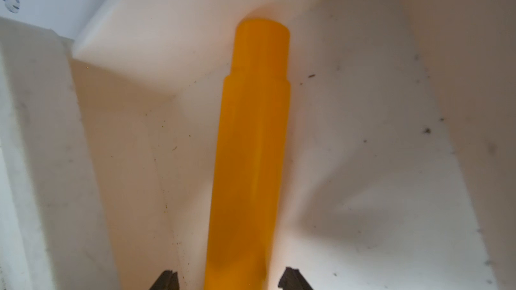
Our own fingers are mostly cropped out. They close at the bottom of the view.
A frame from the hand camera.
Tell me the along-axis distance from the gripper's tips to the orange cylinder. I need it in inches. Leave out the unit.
1.4
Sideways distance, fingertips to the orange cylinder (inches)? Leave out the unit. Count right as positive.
0.4
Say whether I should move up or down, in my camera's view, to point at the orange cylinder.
up
